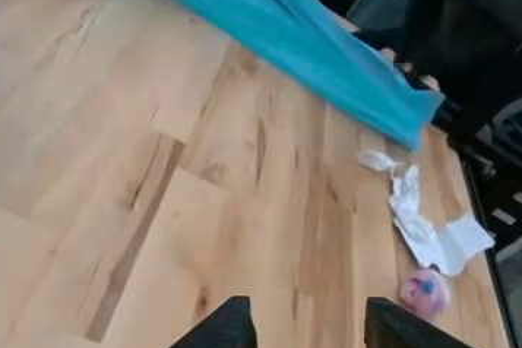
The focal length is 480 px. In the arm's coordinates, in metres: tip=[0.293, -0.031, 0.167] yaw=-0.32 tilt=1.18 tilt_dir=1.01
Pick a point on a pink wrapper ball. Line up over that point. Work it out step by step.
Pink wrapper ball: pixel (426, 290)
Going straight down, the gripper lands: below the picture
Offset right in the picture ≈ 0.223 m
Offset up in the picture ≈ 0.188 m
Picture right, in the arm's axes = (cos(yaw), sin(yaw)) = (cos(-0.32), sin(-0.32)) = (0.949, -0.315)
Picture up, in the arm's axes = (-sin(yaw), cos(yaw)) = (0.315, 0.949)
Move = offset right × picture right + offset up × picture up = 0.223 × (0.949, -0.315) + 0.188 × (0.315, 0.949) = (0.271, 0.108) m
Goal = tip + move = (0.293, -0.031) + (0.271, 0.108) = (0.564, 0.077) m
Distance to move = √(0.271² + 0.108²) = 0.292 m
Lined up before moving (within 0.02 m)? 0.292 ≥ 0.02, so no
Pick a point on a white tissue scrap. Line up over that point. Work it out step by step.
White tissue scrap: pixel (445, 247)
Going straight down, the gripper lands: below the picture
Offset right in the picture ≈ 0.283 m
Offset up in the picture ≈ 0.272 m
Picture right, in the arm's axes = (cos(yaw), sin(yaw)) = (cos(-0.32), sin(-0.32)) = (0.949, -0.315)
Picture up, in the arm's axes = (-sin(yaw), cos(yaw)) = (0.315, 0.949)
Move = offset right × picture right + offset up × picture up = 0.283 × (0.949, -0.315) + 0.272 × (0.315, 0.949) = (0.354, 0.169) m
Goal = tip + move = (0.293, -0.031) + (0.354, 0.169) = (0.647, 0.138) m
Distance to move = √(0.354² + 0.169²) = 0.392 m
Lined up before moving (within 0.02 m)? 0.392 ≥ 0.02, so no
